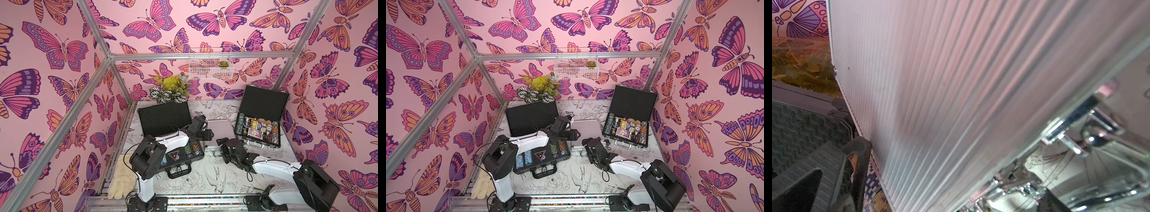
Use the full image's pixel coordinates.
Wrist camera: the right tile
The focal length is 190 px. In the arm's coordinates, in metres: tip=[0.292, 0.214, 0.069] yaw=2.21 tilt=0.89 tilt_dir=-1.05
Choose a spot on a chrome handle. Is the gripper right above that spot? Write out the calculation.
Chrome handle: at (1120, 187)
Going straight down, the gripper lands at: (948, 206)
Error right in the picture ≈ 0.052 m
Error up in the picture ≈ 0.018 m
Picture right, in the arm's axes = (cos(yaw), sin(yaw)) = (cos(2.21), sin(2.21)) = (-0.597, 0.803)
Picture up, in the arm's axes = (-sin(yaw), cos(yaw)) = (-0.803, -0.597)
Move = error right × picture right + error up × picture up = 0.052 × (-0.597, 0.803) + 0.018 × (-0.803, -0.597) = (-0.045, 0.031) m
Goal = tip + move = (0.292, 0.214) + (-0.045, 0.031) = (0.247, 0.245) m
Distance to move = √((-0.045)² + 0.031²) = 0.055 m
Lined up (within 0.02 m)? 0.055 ≥ 0.02, so no
